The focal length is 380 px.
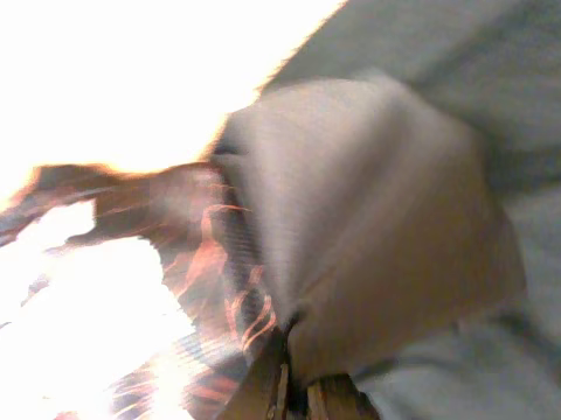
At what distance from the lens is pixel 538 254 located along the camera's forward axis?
0.645 ft

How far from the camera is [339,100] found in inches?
8.29

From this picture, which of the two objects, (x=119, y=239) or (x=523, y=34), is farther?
(x=119, y=239)

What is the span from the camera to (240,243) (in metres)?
0.241

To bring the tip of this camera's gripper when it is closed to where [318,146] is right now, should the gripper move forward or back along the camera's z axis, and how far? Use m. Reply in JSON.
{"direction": "forward", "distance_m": 0.111}

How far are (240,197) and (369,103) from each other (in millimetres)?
95

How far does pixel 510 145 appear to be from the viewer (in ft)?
0.645

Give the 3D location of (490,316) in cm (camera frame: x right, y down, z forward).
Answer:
(11.6, 5.9, 20.4)

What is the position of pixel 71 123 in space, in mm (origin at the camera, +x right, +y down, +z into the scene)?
(-148, -62, 273)

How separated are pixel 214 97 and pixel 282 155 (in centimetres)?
6.0

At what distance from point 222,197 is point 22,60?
18.3 cm

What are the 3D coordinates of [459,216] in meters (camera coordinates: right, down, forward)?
(0.094, 0.003, 0.195)

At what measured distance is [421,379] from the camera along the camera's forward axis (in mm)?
216

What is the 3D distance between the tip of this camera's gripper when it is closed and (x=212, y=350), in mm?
167

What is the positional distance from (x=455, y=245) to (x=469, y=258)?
1.1cm

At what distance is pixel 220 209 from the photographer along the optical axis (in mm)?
246

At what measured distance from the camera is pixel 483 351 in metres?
0.210

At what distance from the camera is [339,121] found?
0.679 feet

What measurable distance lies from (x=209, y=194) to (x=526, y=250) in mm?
189

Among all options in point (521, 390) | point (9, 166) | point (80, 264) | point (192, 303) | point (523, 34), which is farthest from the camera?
point (9, 166)

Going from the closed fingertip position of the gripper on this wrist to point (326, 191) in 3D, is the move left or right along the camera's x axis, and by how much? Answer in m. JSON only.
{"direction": "right", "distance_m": 0.021}

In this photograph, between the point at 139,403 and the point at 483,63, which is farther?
the point at 139,403

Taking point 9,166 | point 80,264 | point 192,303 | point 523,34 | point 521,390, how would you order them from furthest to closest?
point 9,166 > point 80,264 > point 192,303 > point 521,390 > point 523,34

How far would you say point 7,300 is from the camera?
0.958 ft

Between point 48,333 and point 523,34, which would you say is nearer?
point 523,34

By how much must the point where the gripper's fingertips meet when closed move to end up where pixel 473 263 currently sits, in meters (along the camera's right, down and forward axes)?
(0.098, -0.007, 0.099)

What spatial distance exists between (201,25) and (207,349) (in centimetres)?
20.2
